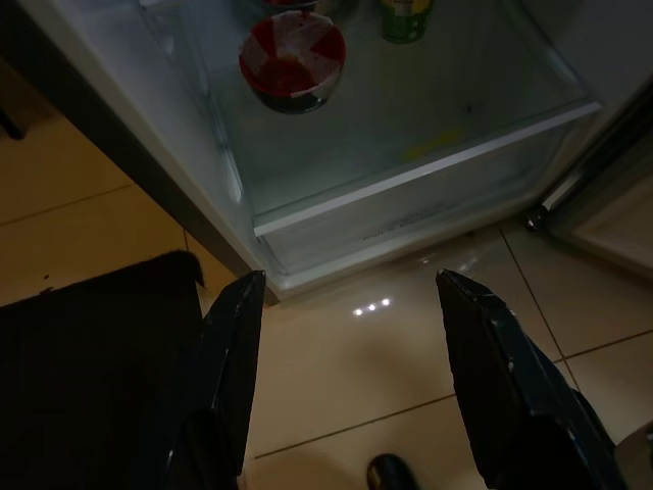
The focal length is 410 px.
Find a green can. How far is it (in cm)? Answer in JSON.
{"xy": [406, 17], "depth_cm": 49.5}
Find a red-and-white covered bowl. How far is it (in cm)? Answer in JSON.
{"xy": [291, 60], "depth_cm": 51.0}
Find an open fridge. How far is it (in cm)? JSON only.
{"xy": [408, 173], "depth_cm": 48.9}
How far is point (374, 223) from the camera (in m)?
0.599
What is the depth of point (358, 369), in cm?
71.4
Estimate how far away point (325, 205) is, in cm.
48.6
